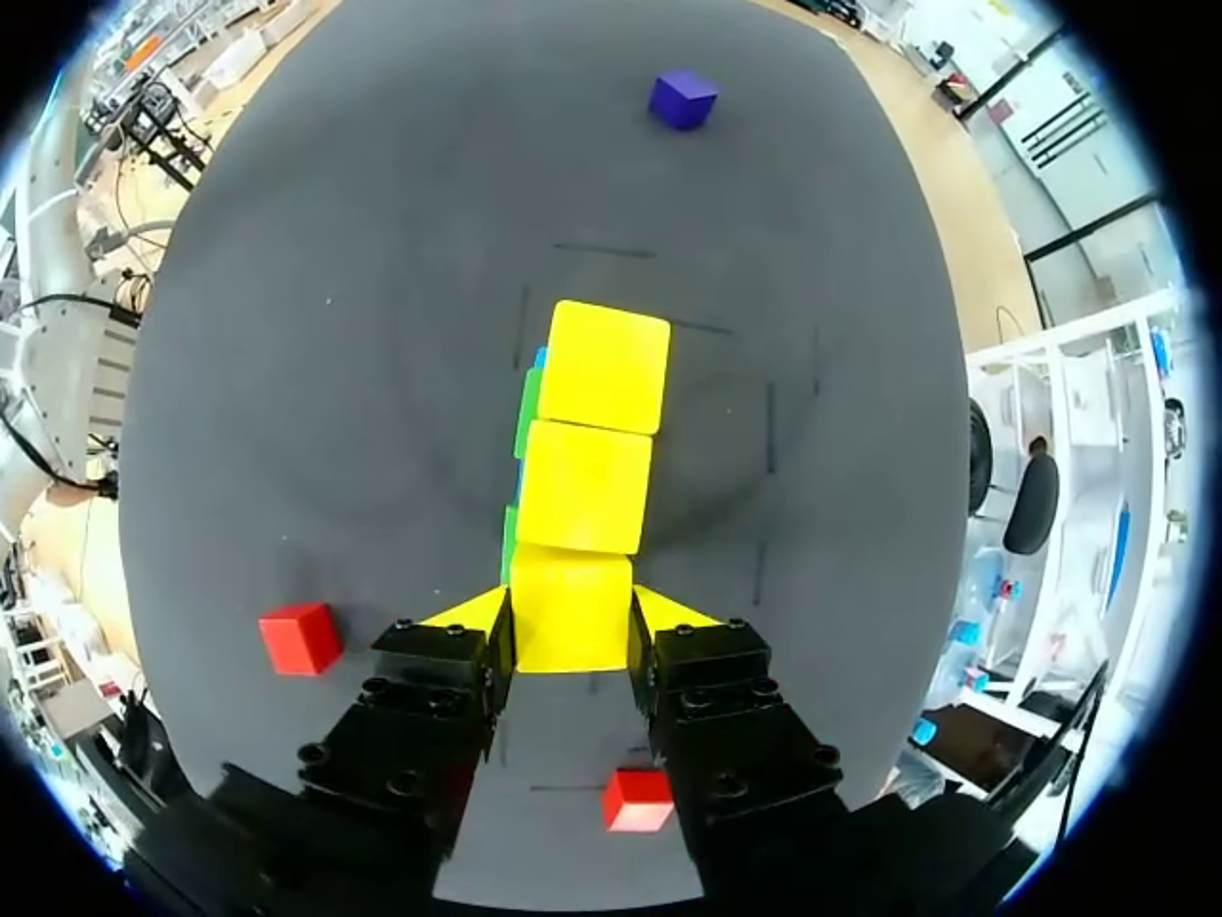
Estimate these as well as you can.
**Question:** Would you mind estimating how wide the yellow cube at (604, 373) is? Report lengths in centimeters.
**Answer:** The breadth of the yellow cube at (604, 373) is about 2.9 cm.

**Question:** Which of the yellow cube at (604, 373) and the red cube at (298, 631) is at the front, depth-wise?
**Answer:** When the yellow cube at (604, 373) and the red cube at (298, 631) are compared by distance to the camera, the closer is the yellow cube.

